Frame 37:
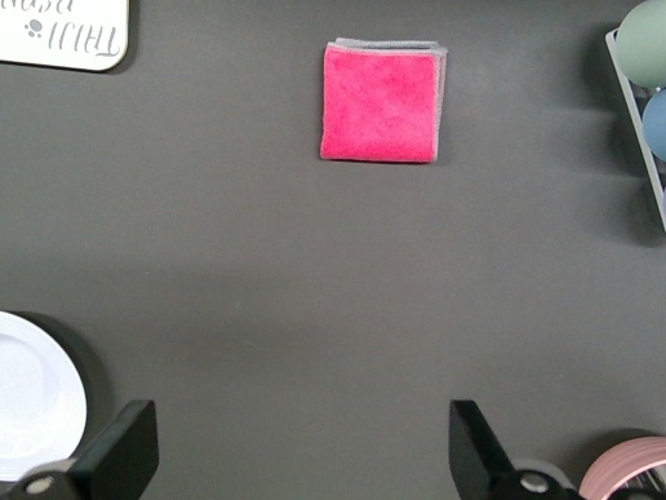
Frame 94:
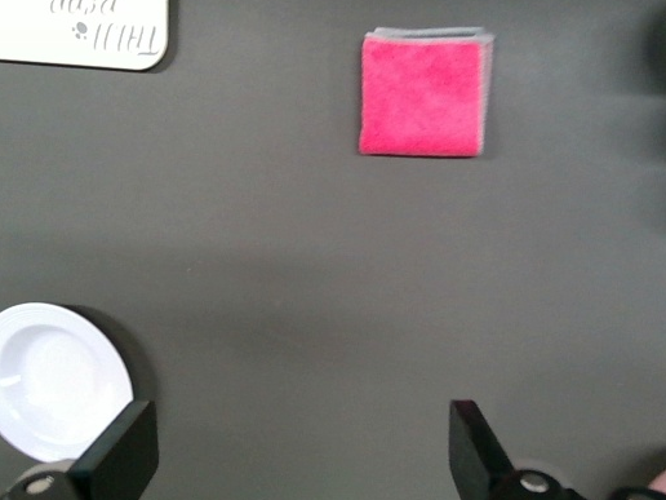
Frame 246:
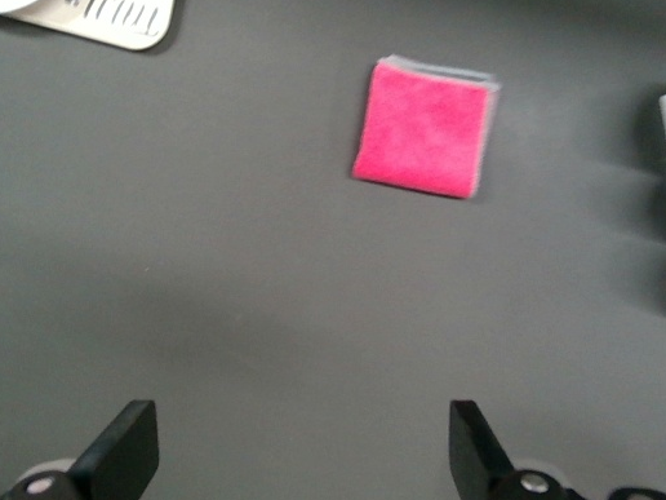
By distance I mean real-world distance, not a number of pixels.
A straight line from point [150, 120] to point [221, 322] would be 225 millimetres long.
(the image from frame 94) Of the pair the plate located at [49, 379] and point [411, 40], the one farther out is the plate located at [49, 379].
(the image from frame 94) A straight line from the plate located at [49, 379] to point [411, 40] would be 600 millimetres long.
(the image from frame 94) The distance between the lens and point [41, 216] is 601 millimetres.
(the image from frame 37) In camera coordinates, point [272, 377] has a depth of 593 millimetres.
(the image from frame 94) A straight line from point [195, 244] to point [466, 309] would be 313 millimetres long.
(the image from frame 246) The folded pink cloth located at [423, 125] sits 482 millimetres from the camera.
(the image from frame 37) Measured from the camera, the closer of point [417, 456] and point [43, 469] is point [43, 469].
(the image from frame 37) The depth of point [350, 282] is 563 millimetres.
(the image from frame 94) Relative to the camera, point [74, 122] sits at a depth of 567 millimetres.
